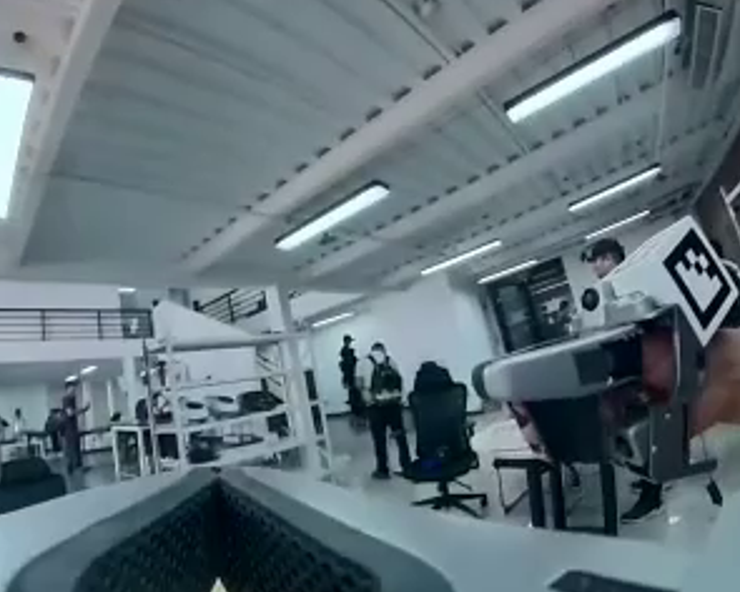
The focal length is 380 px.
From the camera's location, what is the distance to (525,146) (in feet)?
11.79

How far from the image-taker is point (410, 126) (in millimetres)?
2475

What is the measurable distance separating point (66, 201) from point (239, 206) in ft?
4.84

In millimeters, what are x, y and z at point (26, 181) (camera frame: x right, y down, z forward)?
(-2076, -753, 1634)

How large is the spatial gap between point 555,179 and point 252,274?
373.8 centimetres

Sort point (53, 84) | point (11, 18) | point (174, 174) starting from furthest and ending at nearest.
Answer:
point (174, 174) > point (53, 84) > point (11, 18)

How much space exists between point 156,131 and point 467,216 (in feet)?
12.74

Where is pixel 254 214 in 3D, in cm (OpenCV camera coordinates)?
(-99.1, -73.9, 324.4)

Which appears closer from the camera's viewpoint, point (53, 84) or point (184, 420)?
point (53, 84)

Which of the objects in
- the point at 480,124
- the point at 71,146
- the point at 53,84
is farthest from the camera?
the point at 480,124

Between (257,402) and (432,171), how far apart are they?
2.92 m

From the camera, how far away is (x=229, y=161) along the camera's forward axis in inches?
96.57

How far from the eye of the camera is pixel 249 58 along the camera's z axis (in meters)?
1.68

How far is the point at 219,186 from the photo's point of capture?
2.72 metres

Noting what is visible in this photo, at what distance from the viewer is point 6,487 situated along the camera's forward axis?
1.37 metres

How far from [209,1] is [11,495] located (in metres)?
2.86

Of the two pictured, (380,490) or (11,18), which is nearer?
(11,18)

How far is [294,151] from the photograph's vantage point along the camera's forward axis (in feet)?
8.63

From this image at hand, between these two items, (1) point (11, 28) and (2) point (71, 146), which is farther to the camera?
(2) point (71, 146)

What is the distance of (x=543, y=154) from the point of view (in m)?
3.72

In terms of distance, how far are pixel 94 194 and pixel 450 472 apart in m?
3.36

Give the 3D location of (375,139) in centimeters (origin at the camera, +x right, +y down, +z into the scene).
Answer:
(7.8, -105.7, 256.9)

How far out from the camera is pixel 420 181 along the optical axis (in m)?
3.71
